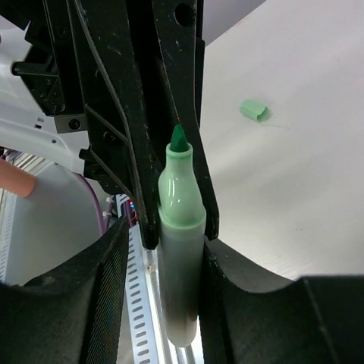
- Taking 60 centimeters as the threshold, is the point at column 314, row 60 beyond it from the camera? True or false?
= False
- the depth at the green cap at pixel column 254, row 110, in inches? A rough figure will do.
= 17
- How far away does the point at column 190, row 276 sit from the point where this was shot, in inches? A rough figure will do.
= 4
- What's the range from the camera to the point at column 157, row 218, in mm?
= 93
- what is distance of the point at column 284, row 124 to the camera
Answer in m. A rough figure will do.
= 0.41
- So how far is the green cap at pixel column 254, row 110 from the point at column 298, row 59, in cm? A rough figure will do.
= 11
